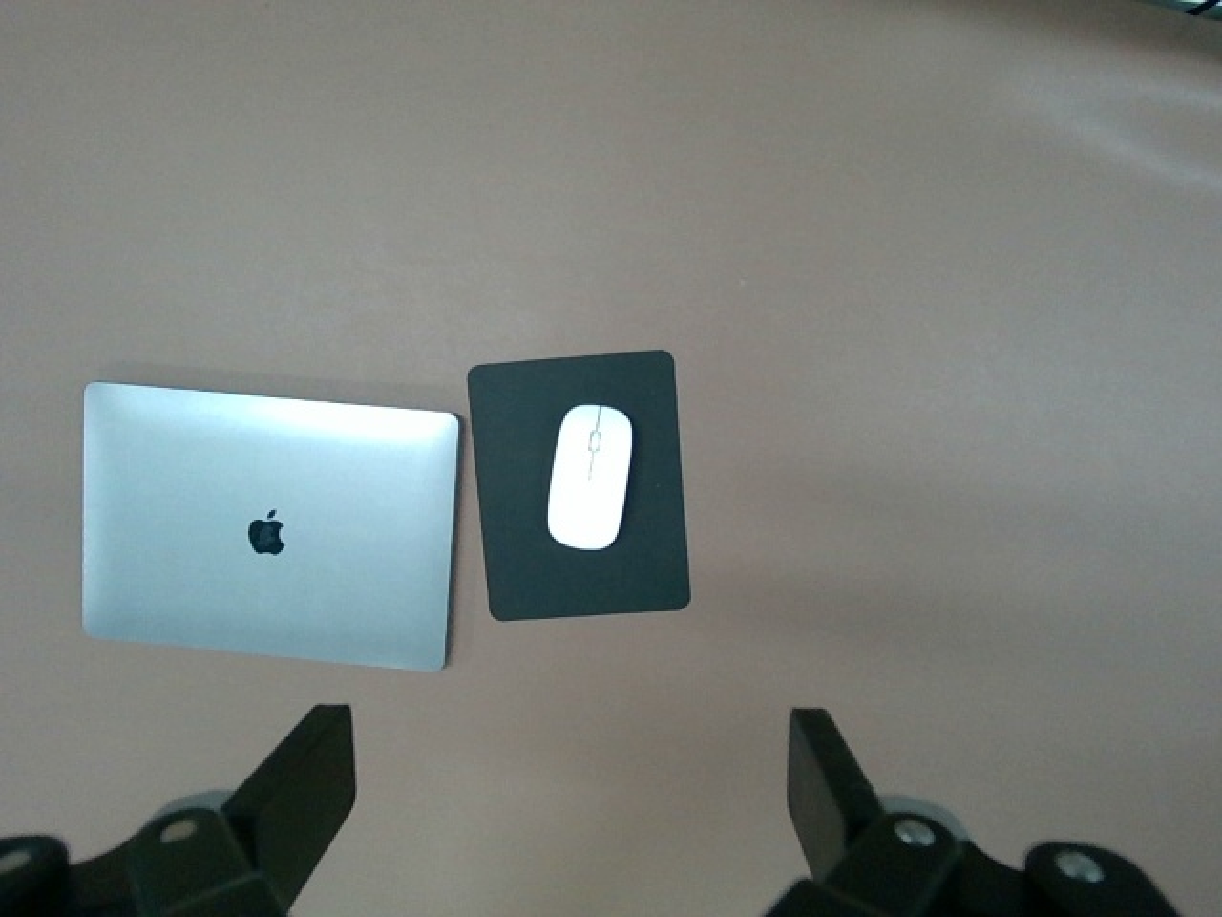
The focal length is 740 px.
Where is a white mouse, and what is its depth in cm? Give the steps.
Position in the image: (592, 463)
Opposite edges: (579, 549), (600, 405)
Apparent size = √((600 − 579)² + (549 − 405)²) = 146 px
Actual size ≈ 11.5 cm
Depth = focal length × actual size / apparent size = 740 × 11.5 / 146 = 58.3 cm
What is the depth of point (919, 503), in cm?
59.0
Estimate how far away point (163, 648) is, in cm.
61.2
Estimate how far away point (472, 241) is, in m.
0.576
